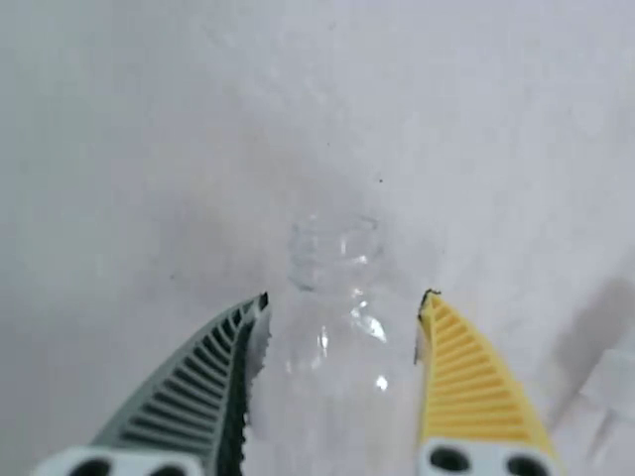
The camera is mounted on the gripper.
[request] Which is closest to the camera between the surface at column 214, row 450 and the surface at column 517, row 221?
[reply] the surface at column 214, row 450
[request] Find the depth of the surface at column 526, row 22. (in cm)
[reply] about 13.7 cm
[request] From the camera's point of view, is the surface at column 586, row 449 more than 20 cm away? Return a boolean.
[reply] false
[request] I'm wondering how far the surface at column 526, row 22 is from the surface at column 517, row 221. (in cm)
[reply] about 6.0 cm
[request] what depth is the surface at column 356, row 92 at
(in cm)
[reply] about 13.4 cm
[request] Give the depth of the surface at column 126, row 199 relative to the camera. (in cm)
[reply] about 12.6 cm
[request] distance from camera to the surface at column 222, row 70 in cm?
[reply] about 12.5 cm
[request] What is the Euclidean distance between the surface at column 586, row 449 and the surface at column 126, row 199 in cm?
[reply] about 16.3 cm
